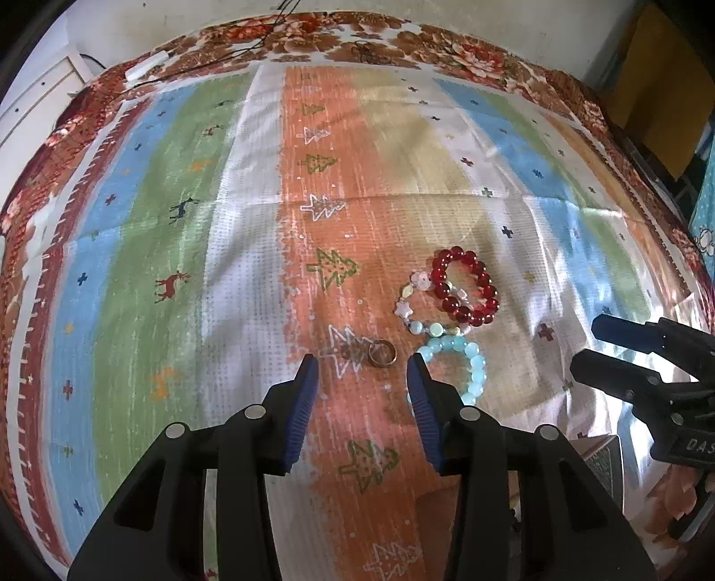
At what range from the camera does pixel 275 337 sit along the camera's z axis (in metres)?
0.19

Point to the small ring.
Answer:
(382, 352)

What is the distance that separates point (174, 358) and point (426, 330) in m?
0.19

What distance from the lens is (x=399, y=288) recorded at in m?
0.22

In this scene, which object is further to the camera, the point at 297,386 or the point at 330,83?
the point at 330,83

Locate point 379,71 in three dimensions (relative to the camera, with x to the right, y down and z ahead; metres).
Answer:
(0.035, -0.463, 0.427)

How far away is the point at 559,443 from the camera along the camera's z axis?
0.06 metres

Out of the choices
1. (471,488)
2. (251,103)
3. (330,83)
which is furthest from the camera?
(330,83)

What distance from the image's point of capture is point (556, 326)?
0.731 ft

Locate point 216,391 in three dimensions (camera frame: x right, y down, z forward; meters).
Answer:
(-0.100, 0.065, 0.161)

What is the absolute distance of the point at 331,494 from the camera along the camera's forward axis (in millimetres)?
143

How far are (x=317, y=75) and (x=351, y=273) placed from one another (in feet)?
1.40

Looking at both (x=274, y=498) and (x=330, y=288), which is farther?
(x=330, y=288)

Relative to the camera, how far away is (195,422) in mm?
148

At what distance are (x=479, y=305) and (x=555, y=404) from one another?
0.12 m

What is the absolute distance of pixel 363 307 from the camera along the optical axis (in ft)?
0.68

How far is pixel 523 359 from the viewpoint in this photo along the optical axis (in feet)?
0.67

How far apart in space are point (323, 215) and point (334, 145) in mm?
116
